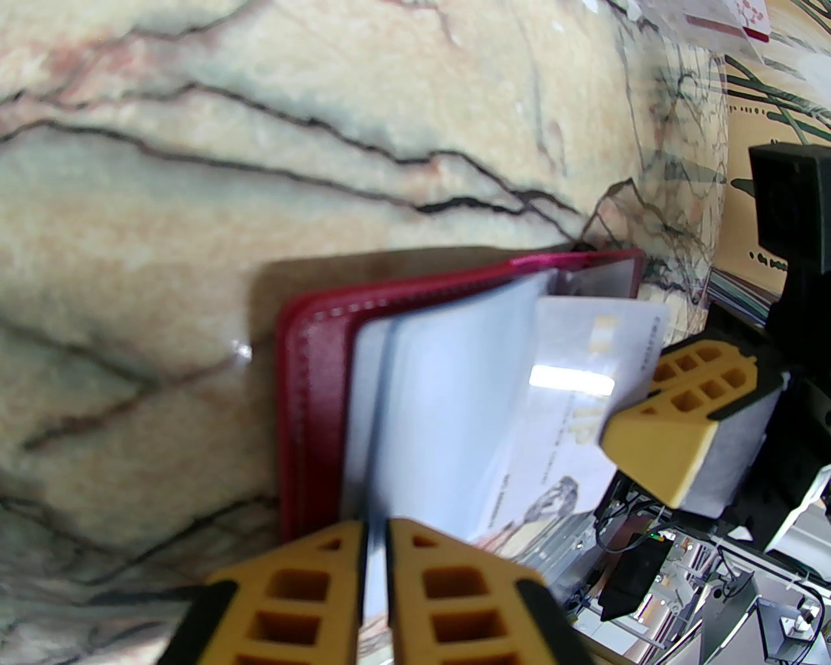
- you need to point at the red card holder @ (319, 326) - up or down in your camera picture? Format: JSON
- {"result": "up"}
